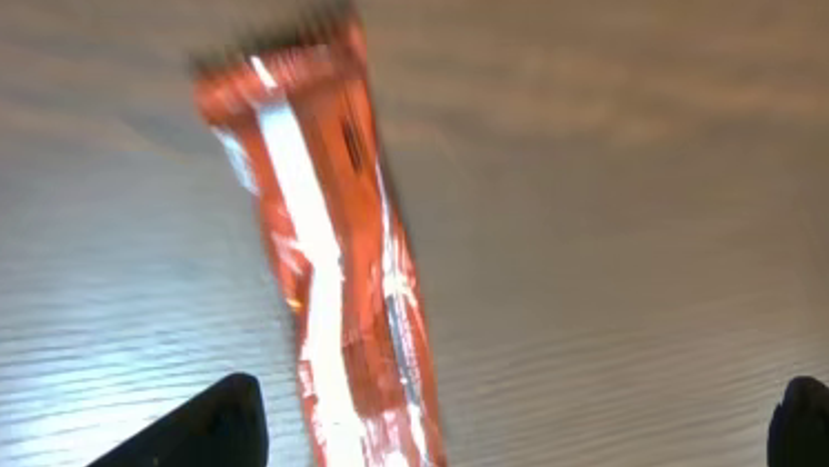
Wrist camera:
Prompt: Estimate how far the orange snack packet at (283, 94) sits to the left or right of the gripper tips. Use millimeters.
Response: 67mm left

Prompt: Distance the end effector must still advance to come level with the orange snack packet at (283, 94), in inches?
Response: about 5.0in

